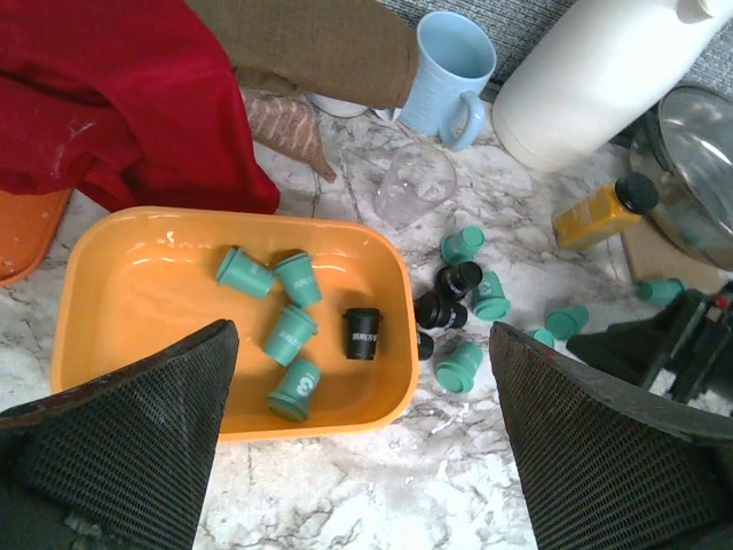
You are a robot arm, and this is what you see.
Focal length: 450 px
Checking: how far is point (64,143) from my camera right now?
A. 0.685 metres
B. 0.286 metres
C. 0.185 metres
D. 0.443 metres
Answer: B. 0.286 metres
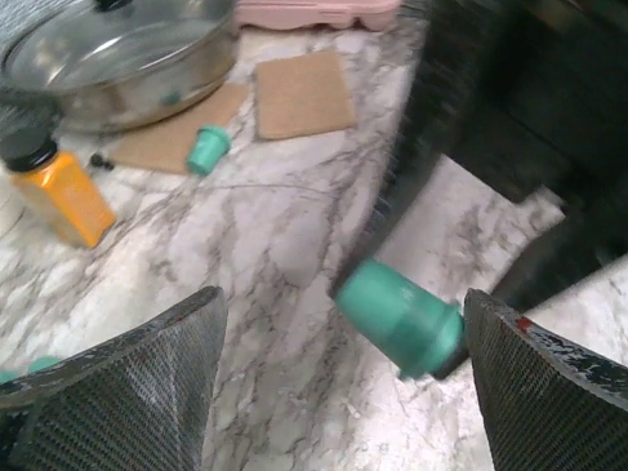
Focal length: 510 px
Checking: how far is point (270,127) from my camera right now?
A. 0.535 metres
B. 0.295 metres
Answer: A. 0.535 metres
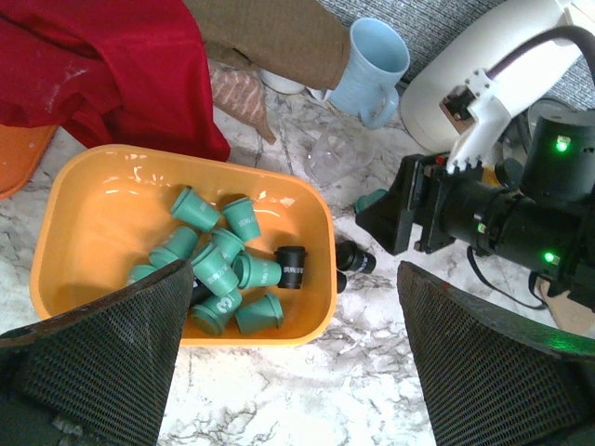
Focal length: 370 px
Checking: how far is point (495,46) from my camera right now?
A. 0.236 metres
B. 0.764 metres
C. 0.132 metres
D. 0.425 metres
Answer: D. 0.425 metres
